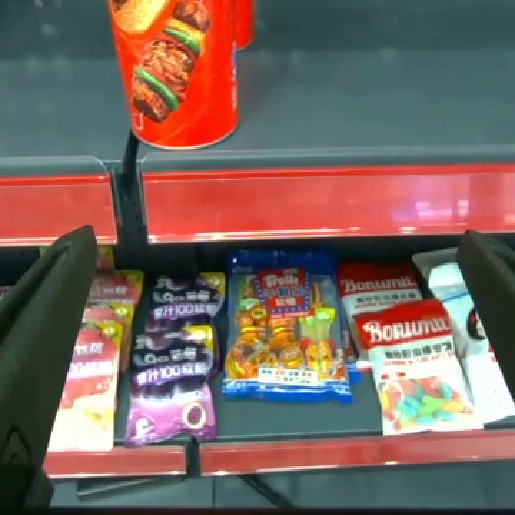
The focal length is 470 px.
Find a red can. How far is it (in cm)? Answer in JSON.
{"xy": [175, 33], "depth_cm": 21.2}
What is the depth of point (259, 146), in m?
0.254
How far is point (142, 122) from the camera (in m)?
0.252
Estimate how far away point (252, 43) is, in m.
0.356
